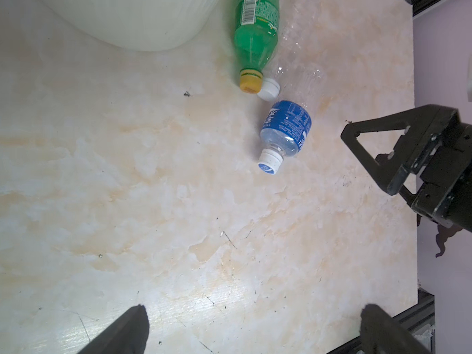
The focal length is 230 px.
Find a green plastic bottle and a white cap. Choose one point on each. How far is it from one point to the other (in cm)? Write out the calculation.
Green plastic bottle: at (258, 15), depth ≈ 28.1 cm
White cap: at (269, 163), depth ≈ 30.8 cm
Difference in the image plane ≈ 16.9 cm
Depth difference = 30.8 - 28.1 = 2.7 cm
Total distance = √(difference in the image plane² + depth difference²) = √(16.9² + 2.7²) = 17.1 cm
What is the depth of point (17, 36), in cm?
21.8
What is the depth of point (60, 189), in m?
0.234
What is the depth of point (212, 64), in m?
0.313
